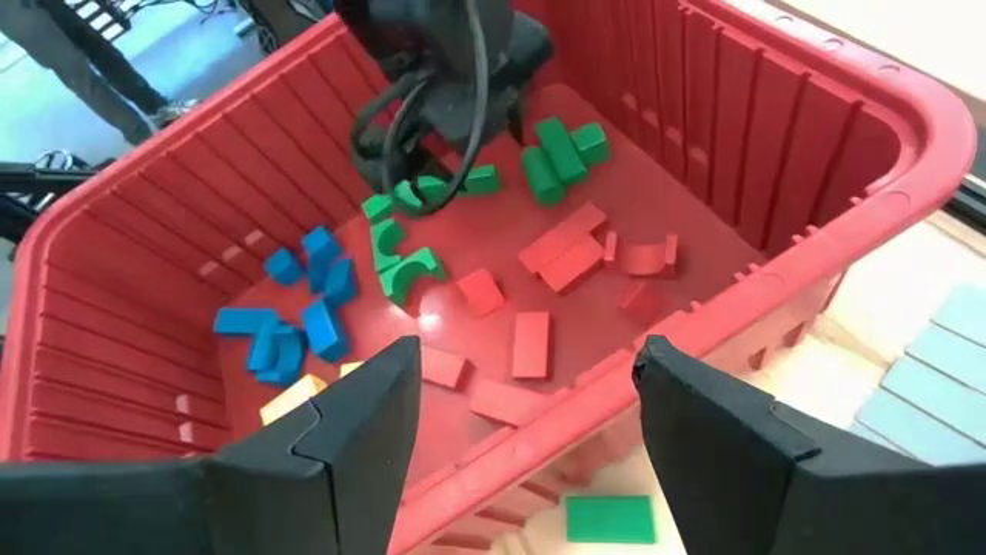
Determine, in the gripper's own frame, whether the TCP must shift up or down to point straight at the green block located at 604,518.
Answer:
The gripper should go down.
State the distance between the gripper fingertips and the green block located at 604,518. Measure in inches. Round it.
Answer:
About 12 inches straight-line.
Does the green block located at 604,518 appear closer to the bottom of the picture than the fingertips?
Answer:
Yes.
